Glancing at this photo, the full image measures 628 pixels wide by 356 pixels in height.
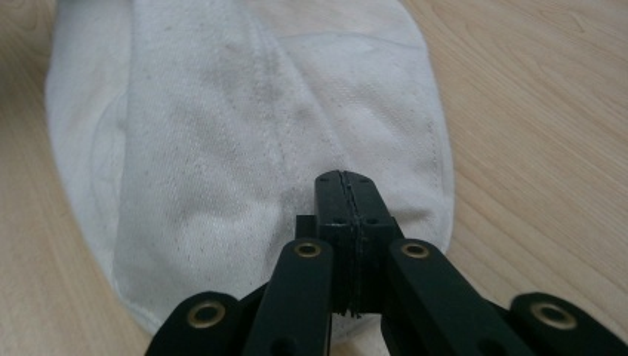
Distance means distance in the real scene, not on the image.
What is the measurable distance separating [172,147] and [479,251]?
129 millimetres

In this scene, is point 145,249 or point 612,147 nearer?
point 145,249

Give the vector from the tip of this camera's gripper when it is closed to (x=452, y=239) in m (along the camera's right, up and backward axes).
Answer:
(0.049, -0.019, -0.020)

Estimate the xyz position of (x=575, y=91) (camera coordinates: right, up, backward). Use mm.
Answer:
(152, 50, -185)

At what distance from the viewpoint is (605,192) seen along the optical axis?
150mm

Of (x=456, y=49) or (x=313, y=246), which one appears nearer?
(x=313, y=246)

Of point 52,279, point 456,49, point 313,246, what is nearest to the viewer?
point 313,246

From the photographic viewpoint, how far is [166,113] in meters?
0.112

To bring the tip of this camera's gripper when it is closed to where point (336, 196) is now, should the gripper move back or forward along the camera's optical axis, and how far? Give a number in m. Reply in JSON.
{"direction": "back", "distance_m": 0.018}

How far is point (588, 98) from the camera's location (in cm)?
18.1

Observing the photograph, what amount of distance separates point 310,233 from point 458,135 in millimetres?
119

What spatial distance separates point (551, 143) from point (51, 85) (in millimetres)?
281

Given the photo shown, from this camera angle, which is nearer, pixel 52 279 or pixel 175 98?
pixel 175 98

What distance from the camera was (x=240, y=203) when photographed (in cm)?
11.1

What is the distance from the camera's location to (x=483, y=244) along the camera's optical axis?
13.9 cm

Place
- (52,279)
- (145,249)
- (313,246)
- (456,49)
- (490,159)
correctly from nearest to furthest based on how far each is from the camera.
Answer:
(313,246)
(145,249)
(52,279)
(490,159)
(456,49)

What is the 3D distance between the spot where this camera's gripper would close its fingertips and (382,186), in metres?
0.034

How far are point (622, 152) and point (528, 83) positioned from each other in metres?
0.058

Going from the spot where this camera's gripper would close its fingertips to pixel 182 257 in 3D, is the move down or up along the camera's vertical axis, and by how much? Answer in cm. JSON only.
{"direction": "down", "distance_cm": 1.9}

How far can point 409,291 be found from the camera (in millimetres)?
61

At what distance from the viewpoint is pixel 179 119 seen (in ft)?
0.365

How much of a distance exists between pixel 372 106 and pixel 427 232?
0.233ft

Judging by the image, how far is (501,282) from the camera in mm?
130

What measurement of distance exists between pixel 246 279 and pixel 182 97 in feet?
0.221

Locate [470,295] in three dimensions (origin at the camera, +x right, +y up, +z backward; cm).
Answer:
(2.8, -2.1, -5.7)

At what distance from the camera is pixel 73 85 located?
7.12 inches

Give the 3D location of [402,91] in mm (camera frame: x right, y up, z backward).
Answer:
(46, 45, -168)
